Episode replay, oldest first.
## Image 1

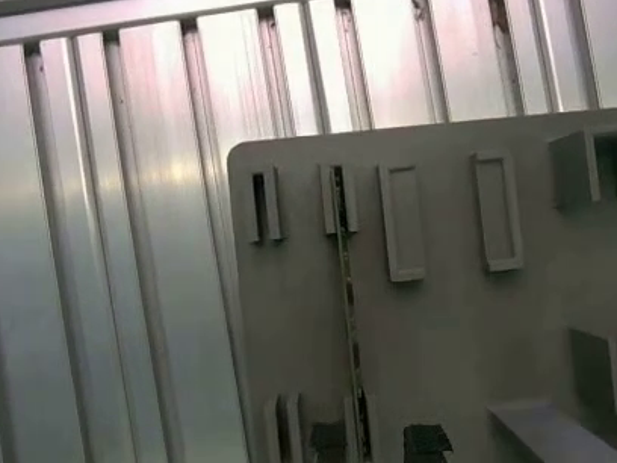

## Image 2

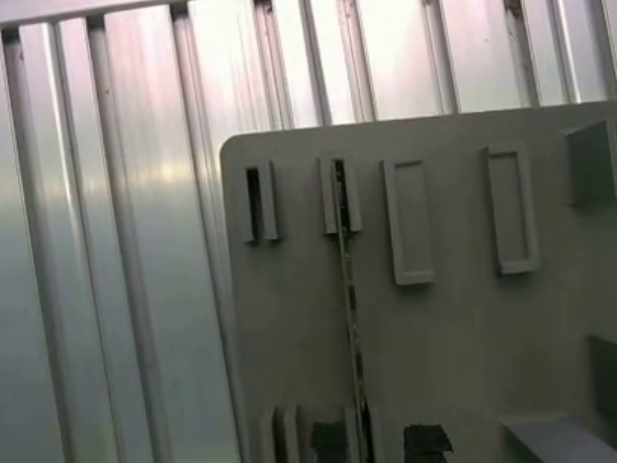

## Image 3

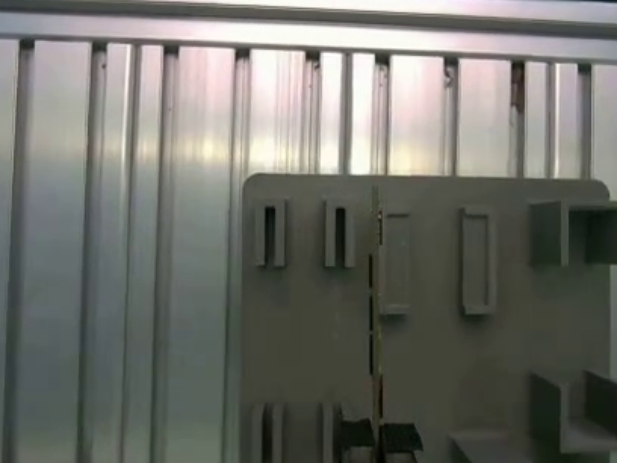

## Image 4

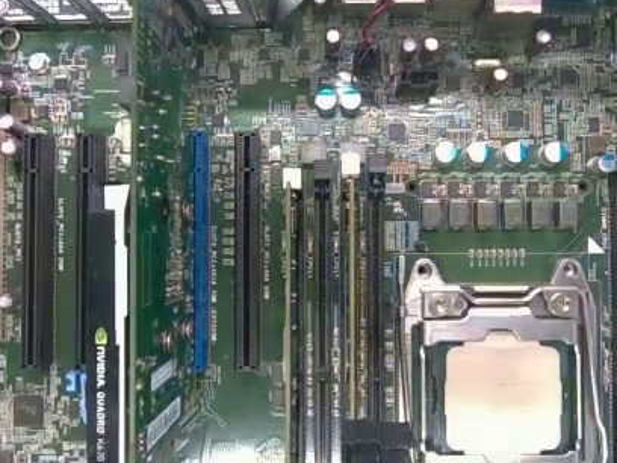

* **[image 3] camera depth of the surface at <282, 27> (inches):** 13
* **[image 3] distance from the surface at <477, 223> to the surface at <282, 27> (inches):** 6
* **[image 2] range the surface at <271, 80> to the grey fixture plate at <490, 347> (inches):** 6
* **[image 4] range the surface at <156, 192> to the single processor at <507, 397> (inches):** 6
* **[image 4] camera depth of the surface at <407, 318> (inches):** 9
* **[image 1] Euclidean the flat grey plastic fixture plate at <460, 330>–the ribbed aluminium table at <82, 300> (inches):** 7
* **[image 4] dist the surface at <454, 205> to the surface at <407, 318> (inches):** 2
